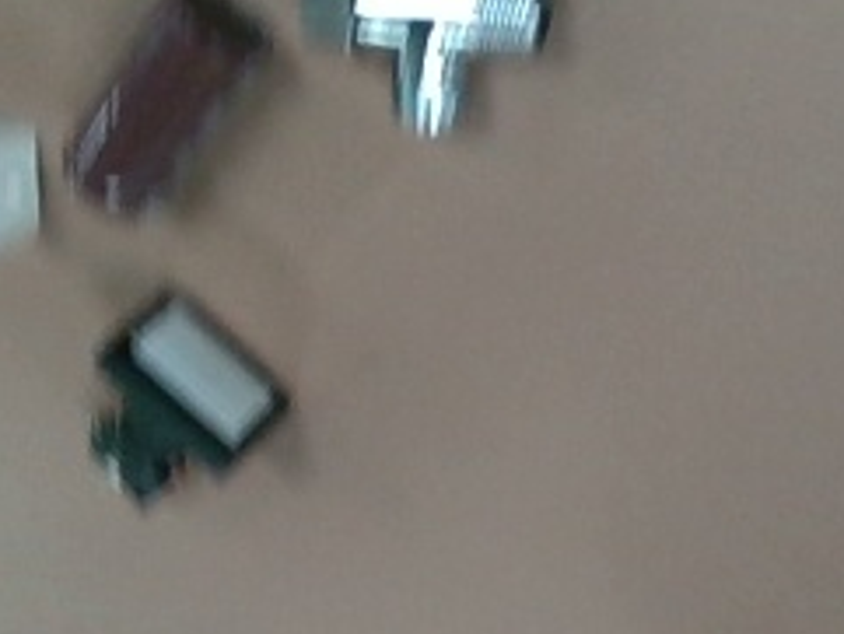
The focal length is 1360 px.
If the metal T-piece seen at (439, 12) and the brown block seen at (166, 99) swapped places, which way would the metal T-piece seen at (439, 12) have to move across the image, left or right?

left

Suppose a camera move to centre the brown block seen at (166, 99) is too small. Which side of centre will the brown block seen at (166, 99) still be on, right or left?

left

